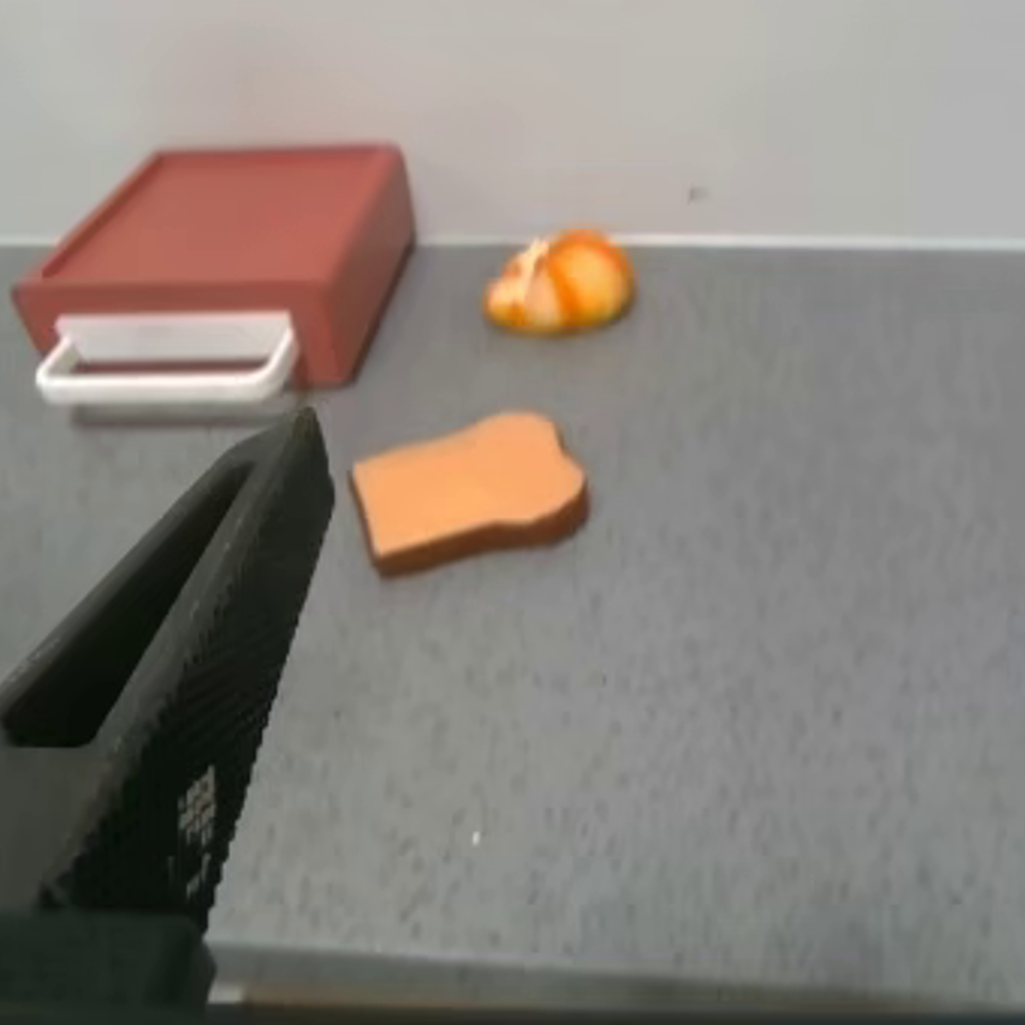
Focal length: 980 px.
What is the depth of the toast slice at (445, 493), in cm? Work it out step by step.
Actual size ≈ 11.6 cm
Edge pixels: (362, 512), (577, 464)
Size in pixels = √((577 − 362)² + (512 − 464)²) = 220 px
Distance from the camera = focal length × actual size ÷ size in pixels = 980 × 11.6 ÷ 220 = 51.7 cm
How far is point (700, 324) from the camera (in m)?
0.680
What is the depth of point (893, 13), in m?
0.656
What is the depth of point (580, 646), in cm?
46.6
